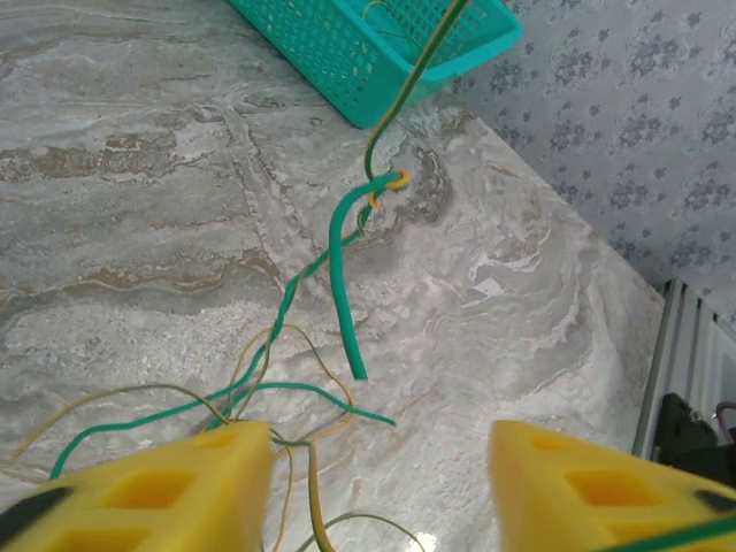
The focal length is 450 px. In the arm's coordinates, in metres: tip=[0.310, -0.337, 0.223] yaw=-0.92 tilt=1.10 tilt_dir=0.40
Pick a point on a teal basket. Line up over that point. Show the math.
Teal basket: at (357, 48)
Spot straight below the gripper: (217, 528)
Error right in the picture ≈ 0.033 m
Error up in the picture ≈ 0.354 m
Picture right, in the arm's axes = (cos(yaw), sin(yaw)) = (cos(-0.92), sin(-0.92)) = (0.606, -0.796)
Picture up, in the arm's axes = (-sin(yaw), cos(yaw)) = (0.796, 0.606)
Move = error right · picture right + error up · picture up = 0.033 · (0.606, -0.796) + 0.354 · (0.796, 0.606) = (0.302, 0.188) m
Target = tip + move = (0.310, -0.337) + (0.302, 0.188) = (0.612, -0.149) m
Distance to move = √(0.302² + 0.188²) = 0.356 m
Already lined up (within 0.02 m)? 0.356 ≥ 0.02, so no
